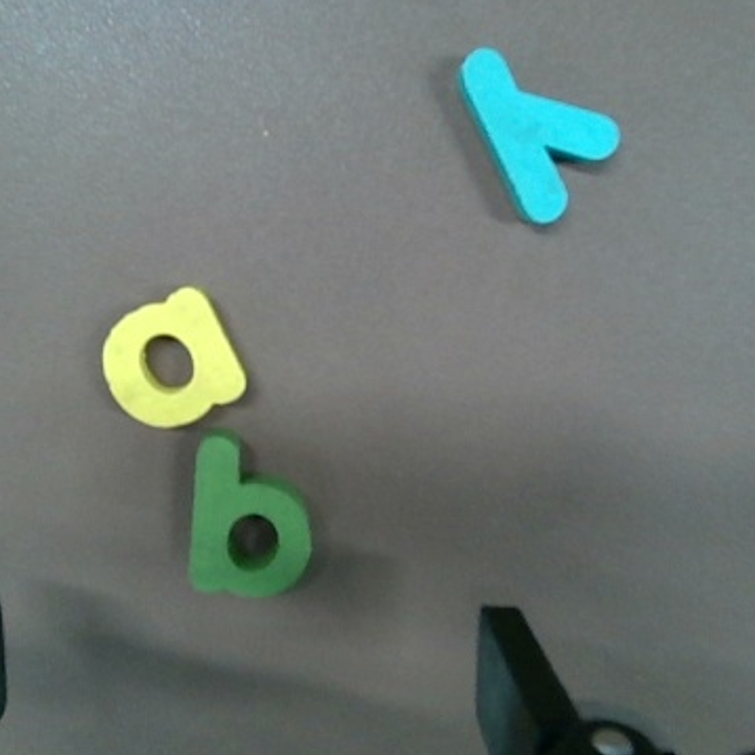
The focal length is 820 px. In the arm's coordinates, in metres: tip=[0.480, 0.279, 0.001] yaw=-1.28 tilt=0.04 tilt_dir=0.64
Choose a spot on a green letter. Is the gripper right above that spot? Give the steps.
Green letter: pixel (247, 528)
Going straight down, the gripper lands at: (251, 609)
Offset right in the image: about 0.000 m
Offset up in the image: about 0.018 m
Image right, in the arm's axes = (cos(yaw), sin(yaw)) = (cos(-1.28), sin(-1.28)) = (0.287, -0.958)
Image up, in the arm's axes = (-sin(yaw), cos(yaw)) = (0.958, 0.287)
Move = offset right * image right + offset up * image up = 0.000 * (0.287, -0.958) + 0.018 * (0.958, 0.287) = (0.017, 0.005) m
Goal = tip + move = (0.480, 0.279) + (0.017, 0.005) = (0.497, 0.284) m
Length of the move = sqrt(0.017^2 + 0.005^2) = 0.018 m
Lined up (within 0.02 m)? 0.018 < 0.02, so yes
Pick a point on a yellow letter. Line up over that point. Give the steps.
Yellow letter: pixel (171, 358)
Going straight down, the gripper lands at: (251, 609)
Offset right in the image: about -0.015 m
Offset up in the image: about 0.054 m
Image right, in the arm's axes = (cos(yaw), sin(yaw)) = (cos(-1.28), sin(-1.28)) = (0.287, -0.958)
Image up, in the arm's axes = (-sin(yaw), cos(yaw)) = (0.958, 0.287)
Move = offset right * image right + offset up * image up = -0.015 * (0.287, -0.958) + 0.054 * (0.958, 0.287) = (0.047, 0.030) m
Goal = tip + move = (0.480, 0.279) + (0.047, 0.030) = (0.527, 0.309) m
Length of the move = sqrt(0.047^2 + 0.030^2) = 0.056 m
Lined up before moving (within 0.02 m)? 0.056 >= 0.02, so no
